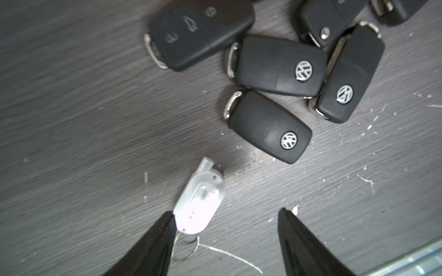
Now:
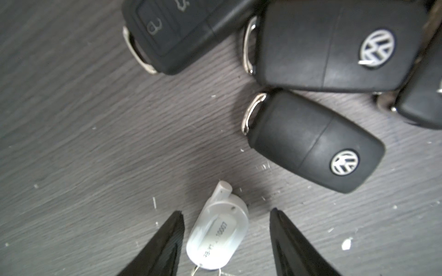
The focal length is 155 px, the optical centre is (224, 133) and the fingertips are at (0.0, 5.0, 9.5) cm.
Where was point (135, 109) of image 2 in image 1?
[141, 95]
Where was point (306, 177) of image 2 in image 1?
[266, 150]
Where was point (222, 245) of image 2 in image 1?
[203, 210]
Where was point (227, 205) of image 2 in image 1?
[210, 175]
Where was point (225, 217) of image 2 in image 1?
[207, 184]
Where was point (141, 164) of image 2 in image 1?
[139, 142]
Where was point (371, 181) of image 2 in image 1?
[308, 160]
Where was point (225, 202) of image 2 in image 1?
[208, 172]
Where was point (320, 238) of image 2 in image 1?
[277, 206]
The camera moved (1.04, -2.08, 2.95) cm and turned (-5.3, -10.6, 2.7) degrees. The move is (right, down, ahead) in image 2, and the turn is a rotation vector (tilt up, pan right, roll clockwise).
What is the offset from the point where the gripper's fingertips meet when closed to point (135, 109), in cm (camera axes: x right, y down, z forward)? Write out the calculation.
Same point in image 1: (141, 95)
Lens distortion: small
With the camera's turn undone = (141, 95) rotated by (5.3, 10.6, -2.7) degrees = (172, 86)
Shift in x = 172 - 135 = 37 px
Pixels from centre = 172 - 224 = -52 px
Depth = (focal length * move right - pixels from centre * move ahead) / shift = (155 * 1.04 - (-52) * 2.95) / 37 = (161.2 - (-153.4)) / 37 = 314.6 / 37 = 8.5 cm
Right of the camera = (x - centre x) * depth / focal length = (135 - 224) * 8.5 / 155 = -4.9 cm
Down from the camera = (y - centre y) * depth / focal length = (109 - 133) * 8.5 / 155 = -1.3 cm
From the fingertips = (right, down, depth) - fingertips = (-4.9, -1.3, 8.5) - (0.0, 5.0, 9.5) = (-4.9, -6.3, -1.0) cm
Between the fingers? no
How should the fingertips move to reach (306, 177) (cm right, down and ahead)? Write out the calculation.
Same point in image 1: (266, 150)
Lens distortion: small
With the camera's turn undone = (266, 150) rotated by (5.3, 10.6, -2.7) degrees = (299, 133)
Shift in y = 133 - 177 = -44 px
Pixels from centre = 133 - 133 = 0 px
Depth = (focal length * move down - pixels from centre * move ahead) / shift = (155 * (-2.08) - 0 * 2.95) / (-44) = (-322.4 - 0) / (-44) = -322.4 / (-44) = 7.3 cm
Right of the camera ≈ 3.9 cm
Down from the camera ≈ 1.9 cm
From the fingertips = (right, down, depth) - fingertips = (3.9, 1.9, 7.3) - (0.0, 5.0, 9.5) = (3.9, -3.1, -2.2) cm
Between the fingers? no
